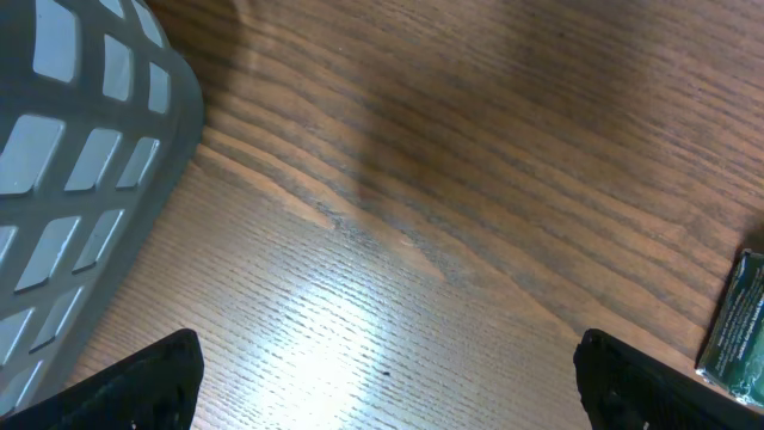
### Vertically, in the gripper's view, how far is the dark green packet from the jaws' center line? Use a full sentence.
The gripper's vertical error to the dark green packet, expressed in its own frame, is 63 mm down.

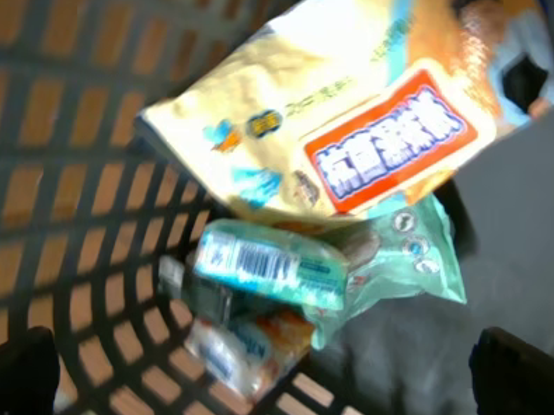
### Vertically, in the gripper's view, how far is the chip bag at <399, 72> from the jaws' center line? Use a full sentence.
The gripper's vertical error to the chip bag at <399, 72>, expressed in its own frame, is 29 mm up.

